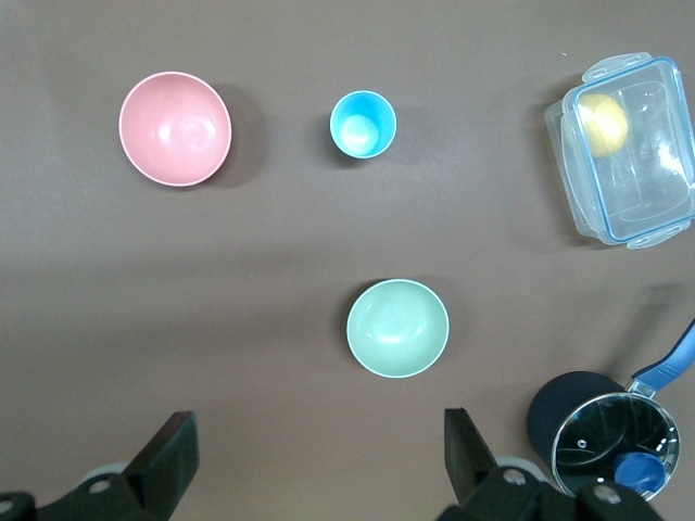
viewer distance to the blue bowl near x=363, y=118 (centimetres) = 56
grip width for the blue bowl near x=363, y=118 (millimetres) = 80
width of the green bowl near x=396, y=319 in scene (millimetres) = 140
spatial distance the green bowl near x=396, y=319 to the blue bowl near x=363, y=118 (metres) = 0.28
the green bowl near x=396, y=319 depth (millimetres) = 598
